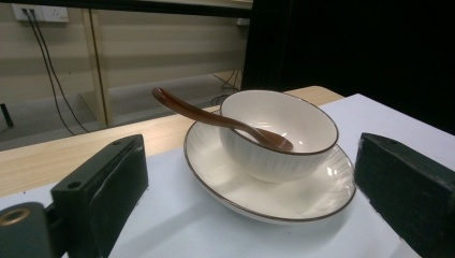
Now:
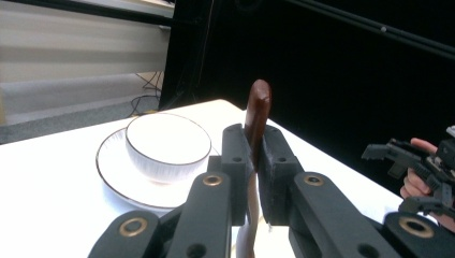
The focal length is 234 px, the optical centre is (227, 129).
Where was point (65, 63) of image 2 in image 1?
[155, 68]
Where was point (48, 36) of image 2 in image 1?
[142, 43]
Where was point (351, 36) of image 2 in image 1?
out of view
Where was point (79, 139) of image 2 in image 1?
[167, 126]
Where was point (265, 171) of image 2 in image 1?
on the gripper
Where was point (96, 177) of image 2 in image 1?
[184, 170]
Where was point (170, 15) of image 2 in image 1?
[248, 7]
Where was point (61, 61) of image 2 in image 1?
[152, 66]
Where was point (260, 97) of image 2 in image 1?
moved
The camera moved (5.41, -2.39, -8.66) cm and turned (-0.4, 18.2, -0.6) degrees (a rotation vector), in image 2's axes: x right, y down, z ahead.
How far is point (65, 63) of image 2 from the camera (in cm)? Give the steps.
Match in image 1: (155, 68)
Lens distortion: small
Without the rotation = (155, 68) rotated by (0.4, -18.2, 0.6) degrees = (62, 54)
Disparity in y = 54 - 63 = -9 px, too small to triangulate
Depth ≈ 130.6 cm
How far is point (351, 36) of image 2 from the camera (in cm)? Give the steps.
Match in image 1: out of view, so can't triangulate
Depth ≈ 108.4 cm
